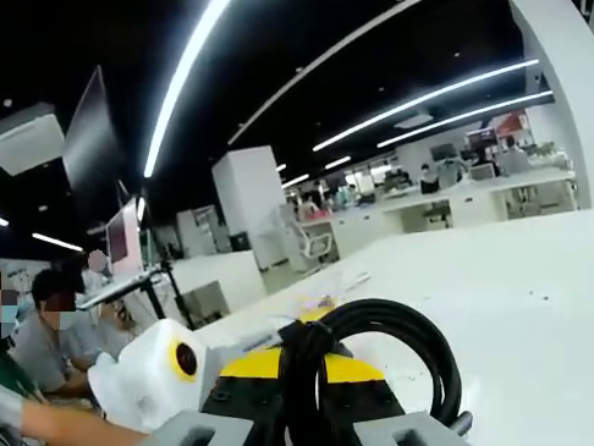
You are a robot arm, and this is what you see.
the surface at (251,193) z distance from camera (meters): 4.8
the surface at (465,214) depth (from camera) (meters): 1.9
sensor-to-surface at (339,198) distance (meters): 4.5
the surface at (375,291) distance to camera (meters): 0.6
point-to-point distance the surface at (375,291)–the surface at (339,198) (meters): 4.1
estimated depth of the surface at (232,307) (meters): 2.1
